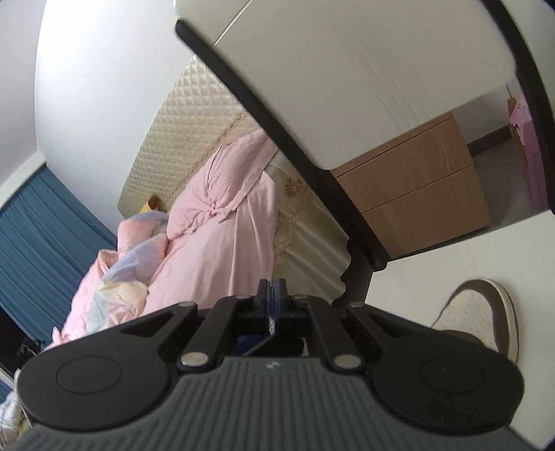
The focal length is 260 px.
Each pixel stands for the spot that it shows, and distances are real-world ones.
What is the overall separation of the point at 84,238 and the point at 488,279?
3.451 metres

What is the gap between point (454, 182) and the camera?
0.556 m

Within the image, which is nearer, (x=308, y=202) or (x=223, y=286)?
(x=223, y=286)

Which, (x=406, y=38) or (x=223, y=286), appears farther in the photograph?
(x=223, y=286)

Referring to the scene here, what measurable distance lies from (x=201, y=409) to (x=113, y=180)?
7.575ft

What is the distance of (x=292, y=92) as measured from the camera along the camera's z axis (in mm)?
284

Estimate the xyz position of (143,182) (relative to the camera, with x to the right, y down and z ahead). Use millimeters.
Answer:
(-863, -283, 1588)

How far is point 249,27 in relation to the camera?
9.59 inches

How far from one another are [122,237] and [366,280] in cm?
111.7

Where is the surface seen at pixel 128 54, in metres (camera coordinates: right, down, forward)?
(-0.770, -0.917, 1.016)

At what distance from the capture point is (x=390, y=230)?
2.484 feet

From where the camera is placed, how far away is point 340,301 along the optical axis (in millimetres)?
748

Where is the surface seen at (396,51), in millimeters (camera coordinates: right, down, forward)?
(127, -175, 196)

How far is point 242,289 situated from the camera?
566mm

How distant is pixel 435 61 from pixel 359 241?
27.6 cm

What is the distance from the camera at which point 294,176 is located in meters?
0.827

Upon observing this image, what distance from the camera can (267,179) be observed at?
74.9cm

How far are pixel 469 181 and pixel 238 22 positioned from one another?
649 mm

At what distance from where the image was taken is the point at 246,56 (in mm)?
274

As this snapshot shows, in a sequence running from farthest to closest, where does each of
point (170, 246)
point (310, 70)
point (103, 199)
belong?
point (103, 199)
point (170, 246)
point (310, 70)

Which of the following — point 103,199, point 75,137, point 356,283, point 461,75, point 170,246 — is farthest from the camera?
point 103,199

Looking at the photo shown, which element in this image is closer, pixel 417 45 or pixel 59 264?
pixel 417 45

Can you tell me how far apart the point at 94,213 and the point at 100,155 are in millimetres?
1234
